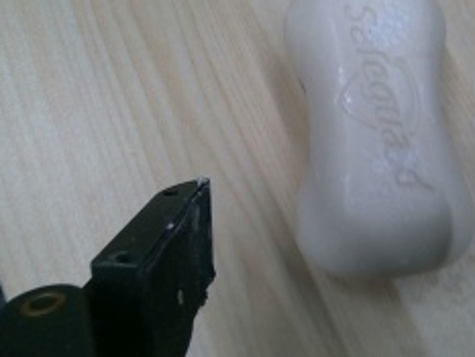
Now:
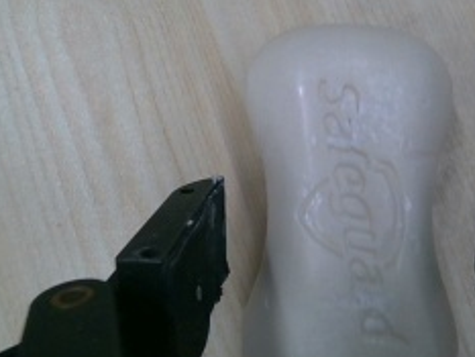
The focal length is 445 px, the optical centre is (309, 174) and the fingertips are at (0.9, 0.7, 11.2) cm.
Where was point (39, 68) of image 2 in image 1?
[115, 39]
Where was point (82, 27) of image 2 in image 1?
[147, 5]
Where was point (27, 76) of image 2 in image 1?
[106, 47]
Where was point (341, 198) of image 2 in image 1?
[370, 87]
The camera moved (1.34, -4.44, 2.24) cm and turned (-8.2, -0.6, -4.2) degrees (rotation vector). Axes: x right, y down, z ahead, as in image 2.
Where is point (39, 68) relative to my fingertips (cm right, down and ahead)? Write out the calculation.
Match in image 1: (115, 39)
Lens distortion: small
Without the rotation = (115, 39) rotated by (8.2, 0.6, 4.2) degrees = (123, -48)
Shift in y = -48 - 68 = -116 px
Pixels from centre = -48 - 174 = -222 px
Depth = (focal length · move down - pixels from centre · move ahead) / shift = (445 · (-4.44) - (-222) · 2.24) / (-116) = (-1975.8 - (-497.28)) / (-116) = -1478.52 / (-116) = 12.7 cm
Right of the camera = (x - centre x) · depth / focal length = (39 - 309) · 12.7 / 445 = -7.7 cm
Down from the camera = (y - centre y) · depth / focal length = (68 - 174) · 12.7 / 445 = -3.0 cm
Offset = (right, down, depth) - fingertips = (-7.7, -3.0, 12.7) - (0.9, 0.7, 11.2) = (-8.6, -3.7, 1.5) cm
Between the fingers? no
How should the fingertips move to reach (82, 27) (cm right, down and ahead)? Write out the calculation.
Match in image 1: (147, 5)
Lens distortion: small
Without the rotation = (147, 5) rotated by (8.2, 0.6, 4.2) degrees = (157, -84)
Shift in y = -84 - 27 = -111 px
Pixels from centre = -84 - 174 = -258 px
Depth = (focal length · move down - pixels from centre · move ahead) / shift = (445 · (-4.44) - (-258) · 2.24) / (-111) = (-1975.8 - (-577.92)) / (-111) = -1397.88 / (-111) = 12.6 cm
Right of the camera = (x - centre x) · depth / focal length = (82 - 309) · 12.6 / 445 = -6.4 cm
Down from the camera = (y - centre y) · depth / focal length = (27 - 174) · 12.6 / 445 = -4.2 cm
Offset = (right, down, depth) - fingertips = (-6.4, -4.2, 12.6) - (0.9, 0.7, 11.2) = (-7.3, -4.9, 1.4) cm
Between the fingers? no
